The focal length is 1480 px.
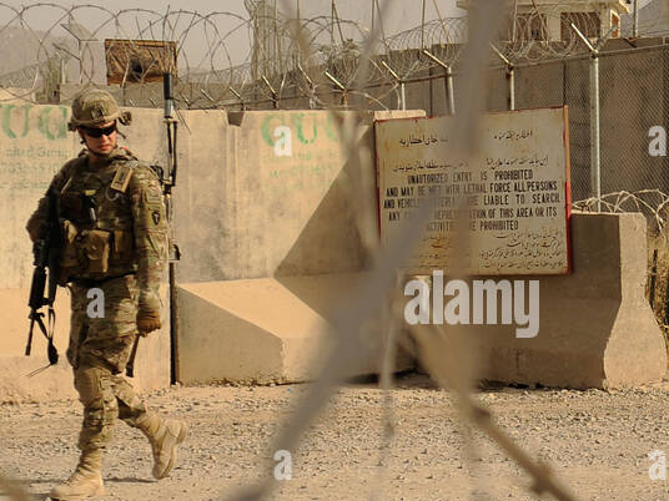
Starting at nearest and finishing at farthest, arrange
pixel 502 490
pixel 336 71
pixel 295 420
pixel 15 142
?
pixel 295 420, pixel 502 490, pixel 15 142, pixel 336 71

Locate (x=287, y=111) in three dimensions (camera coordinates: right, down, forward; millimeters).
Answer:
(-313, -946, 10299)

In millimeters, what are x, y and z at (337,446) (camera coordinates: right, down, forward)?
(14, 991, 7454)

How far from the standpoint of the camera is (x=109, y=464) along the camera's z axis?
7.40 metres

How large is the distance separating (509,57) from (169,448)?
6.10 m

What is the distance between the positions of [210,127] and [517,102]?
7.98 meters

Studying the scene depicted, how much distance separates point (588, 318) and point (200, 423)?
8.45 feet

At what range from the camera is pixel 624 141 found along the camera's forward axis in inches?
662

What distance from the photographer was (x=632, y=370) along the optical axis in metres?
9.20

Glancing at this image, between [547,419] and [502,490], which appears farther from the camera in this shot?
[547,419]

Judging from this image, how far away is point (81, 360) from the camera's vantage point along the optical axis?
6.77 m

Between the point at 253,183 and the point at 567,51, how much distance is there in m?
5.69

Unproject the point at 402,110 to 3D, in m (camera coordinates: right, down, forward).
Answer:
(0.53, -1.08, 11.52)

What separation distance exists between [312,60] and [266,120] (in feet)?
29.8

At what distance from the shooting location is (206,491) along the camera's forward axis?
6428 mm

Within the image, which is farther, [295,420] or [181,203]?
[181,203]

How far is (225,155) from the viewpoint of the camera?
33.3 ft

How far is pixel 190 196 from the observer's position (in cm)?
1000

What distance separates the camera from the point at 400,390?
930 centimetres

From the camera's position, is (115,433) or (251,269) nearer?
(115,433)

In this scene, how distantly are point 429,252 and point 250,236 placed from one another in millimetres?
1261

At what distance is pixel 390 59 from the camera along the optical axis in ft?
59.6

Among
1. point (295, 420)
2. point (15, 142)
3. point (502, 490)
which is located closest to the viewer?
point (295, 420)
